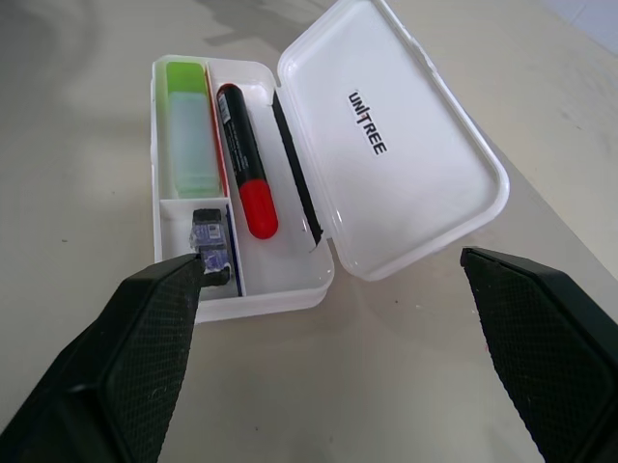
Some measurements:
1. How should the green marker at pixel x=189, y=126 be displaced, using the camera's left/right, up/down and forward/back directions, so that it sits where the red marker at pixel x=243, y=158 is? (Unit: cm) A rough figure will do.
4 cm right, 2 cm down, 2 cm back
2. Check this for me: is the red marker at pixel x=243, y=158 narrower than 4 cm?
yes
